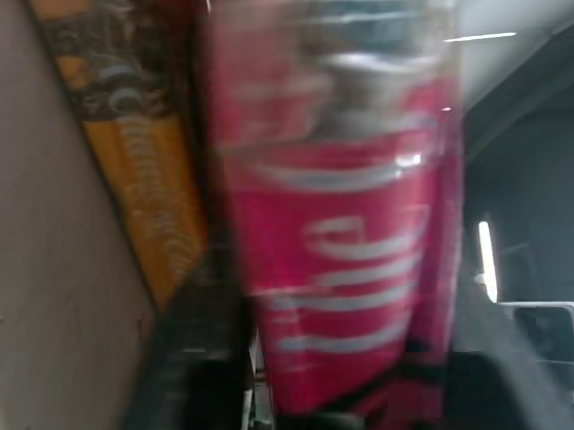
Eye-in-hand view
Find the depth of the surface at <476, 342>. ~58 millimeters
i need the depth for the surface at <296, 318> ~62 millimeters
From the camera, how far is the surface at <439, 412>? ~61 millimeters
